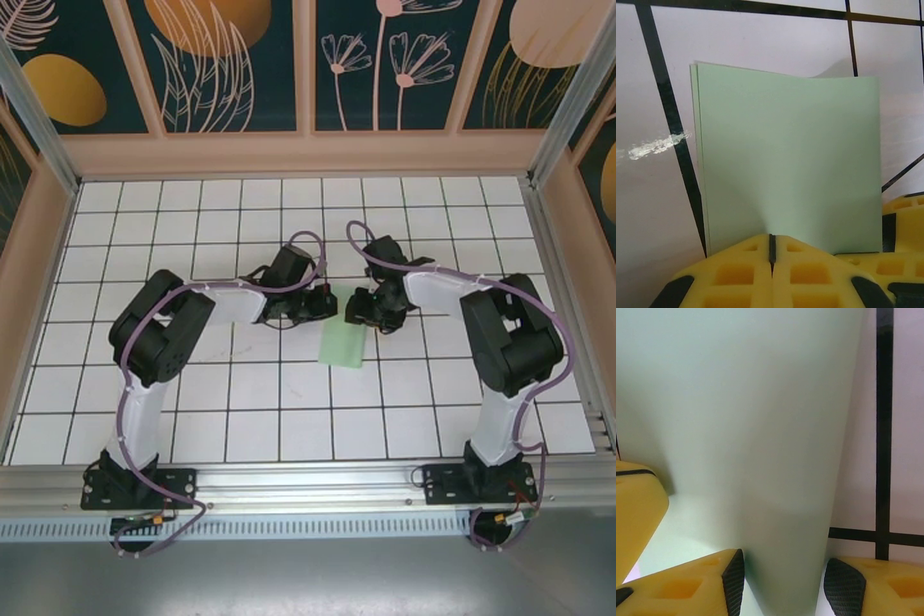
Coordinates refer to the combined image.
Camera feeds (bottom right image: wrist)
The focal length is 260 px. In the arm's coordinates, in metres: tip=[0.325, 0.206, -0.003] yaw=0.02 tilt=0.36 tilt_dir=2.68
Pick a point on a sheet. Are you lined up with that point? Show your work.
Sheet: at (729, 425)
Where the gripper would land: (793, 560)
Error right in the picture ≈ -0.016 m
Error up in the picture ≈ 0.050 m
Picture right, in the arm's axes = (cos(yaw), sin(yaw)) = (cos(0.02), sin(0.02)) = (1.000, 0.020)
Picture up, in the arm's axes = (-sin(yaw), cos(yaw)) = (-0.020, 1.000)
Move = error right × picture right + error up × picture up = -0.016 × (1.000, 0.020) + 0.050 × (-0.020, 1.000) = (-0.017, 0.050) m
Goal = tip + move = (0.325, 0.206) + (-0.017, 0.050) = (0.308, 0.256) m
Length of the move = √((-0.017)² + 0.050²) = 0.053 m
Lined up (within 0.02 m)? 0.053 ≥ 0.02, so no
